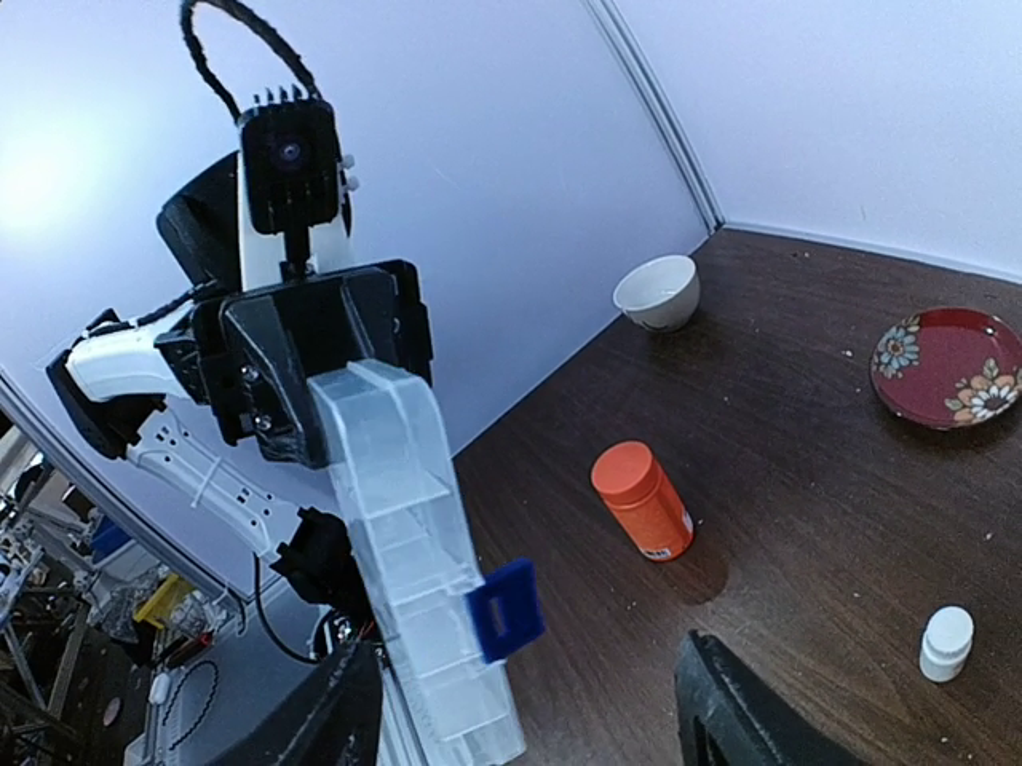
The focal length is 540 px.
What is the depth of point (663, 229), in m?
0.857
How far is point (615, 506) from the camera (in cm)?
40.6
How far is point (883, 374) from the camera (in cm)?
42.8
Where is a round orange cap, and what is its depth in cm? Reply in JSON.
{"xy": [626, 471], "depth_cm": 40.4}
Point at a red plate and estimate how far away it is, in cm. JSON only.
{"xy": [946, 367], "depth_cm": 39.1}
